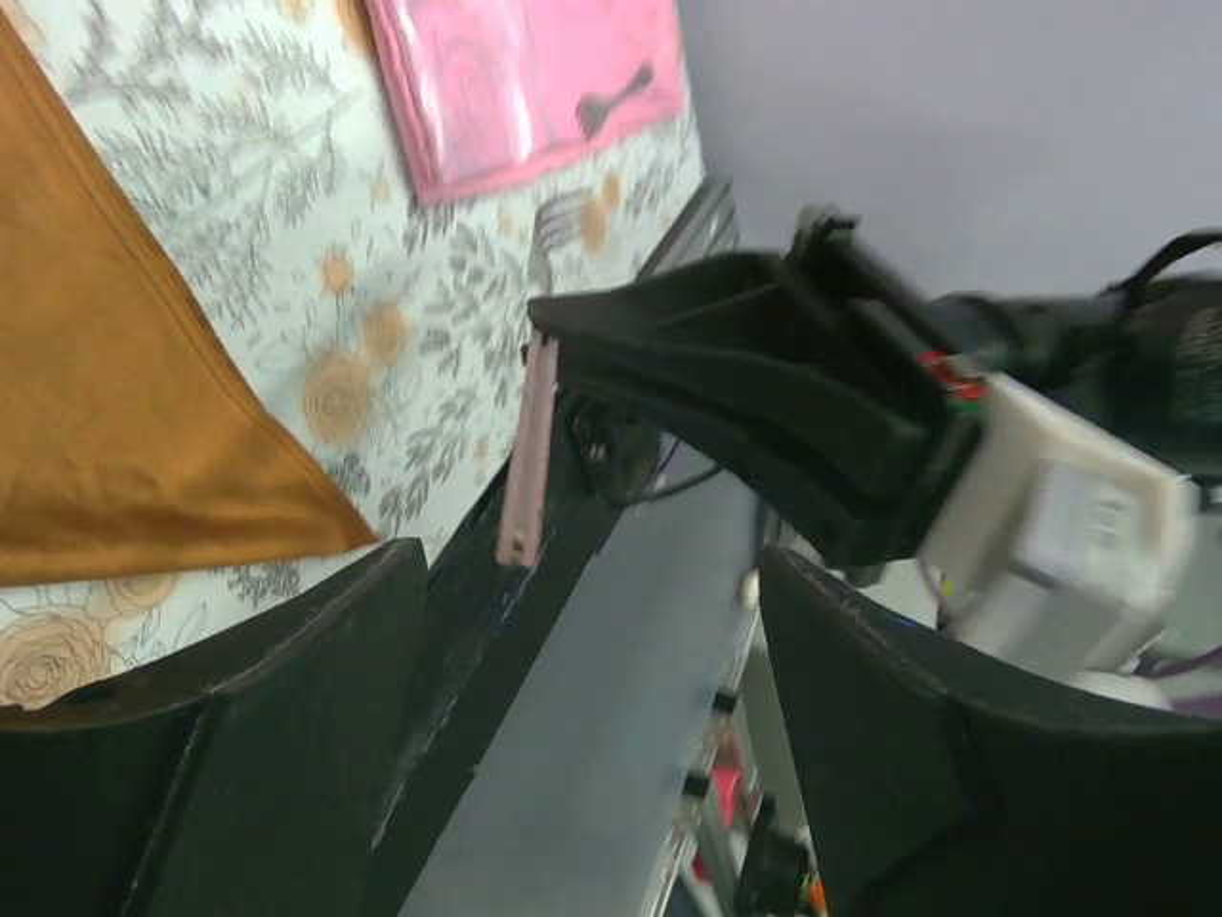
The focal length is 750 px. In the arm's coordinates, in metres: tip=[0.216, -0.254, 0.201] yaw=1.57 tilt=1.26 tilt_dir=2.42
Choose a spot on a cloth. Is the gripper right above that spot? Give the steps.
Cloth: at (146, 463)
Going straight down, the gripper lands at: (74, 502)
Gap right in the picture ≈ 0.024 m
Gap up in the picture ≈ 0.010 m
Picture right, in the arm's axes = (cos(yaw), sin(yaw)) = (cos(1.57), sin(1.57)) = (0.001, 1.000)
Picture up, in the arm's axes = (-sin(yaw), cos(yaw)) = (-1.000, 0.001)
Move = gap right × picture right + gap up × picture up = 0.024 × (0.001, 1.000) + 0.010 × (-1.000, 0.001) = (-0.010, 0.024) m
Target = tip + move = (0.216, -0.254) + (-0.010, 0.024) = (0.206, -0.230) m
Distance to move = √((-0.010)² + 0.024²) = 0.026 m
Lined up (within 0.02 m)? 0.026 ≥ 0.02, so no
